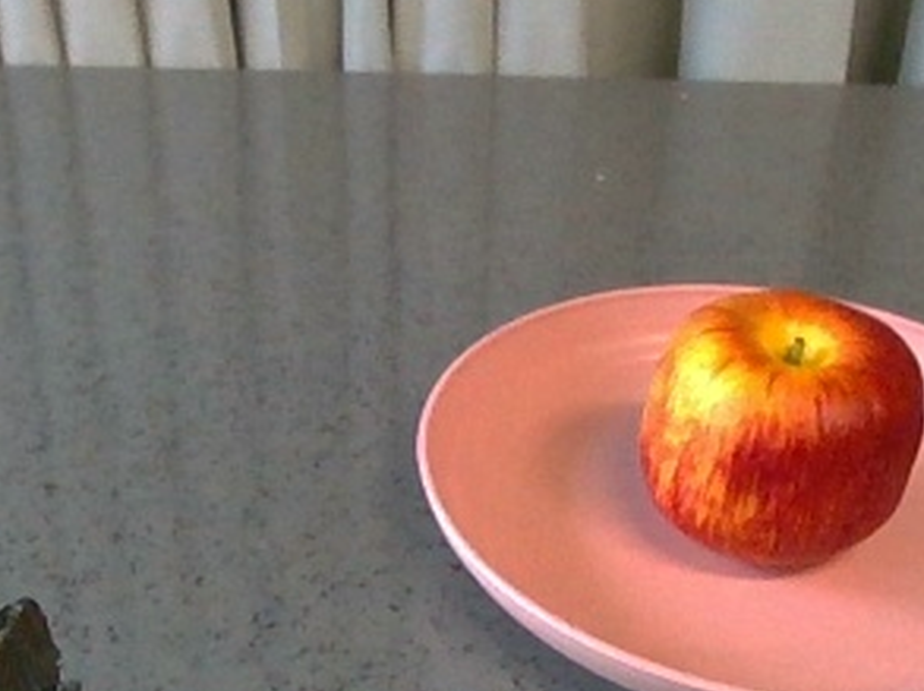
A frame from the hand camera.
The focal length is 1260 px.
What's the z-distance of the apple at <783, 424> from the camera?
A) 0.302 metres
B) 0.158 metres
A) 0.302 metres
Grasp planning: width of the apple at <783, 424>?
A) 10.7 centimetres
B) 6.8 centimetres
B) 6.8 centimetres
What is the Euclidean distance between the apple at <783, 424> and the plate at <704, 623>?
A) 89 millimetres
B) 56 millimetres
B) 56 millimetres
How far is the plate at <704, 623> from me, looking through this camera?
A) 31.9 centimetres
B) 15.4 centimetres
A) 31.9 centimetres
